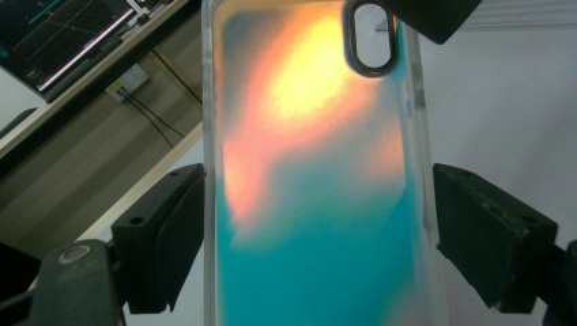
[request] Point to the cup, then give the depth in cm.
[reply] I can't spot any cup.
[request] Camera-to-case seen at (313, 169) range? (in cm) Tell me briefly.
[reply] The camera is 8.7 cm from the case seen at (313, 169).
